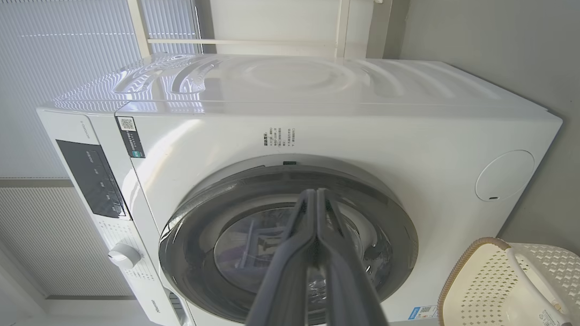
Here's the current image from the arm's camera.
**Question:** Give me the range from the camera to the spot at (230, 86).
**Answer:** 43.2 cm.

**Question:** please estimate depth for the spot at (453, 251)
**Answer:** 49.4 cm.

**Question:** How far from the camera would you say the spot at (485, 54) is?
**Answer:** 50.3 cm.

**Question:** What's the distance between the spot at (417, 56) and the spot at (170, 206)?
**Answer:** 78.9 cm.

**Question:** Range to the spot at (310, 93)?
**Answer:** 40.8 cm.

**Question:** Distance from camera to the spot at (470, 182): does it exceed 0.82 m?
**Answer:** Nope.

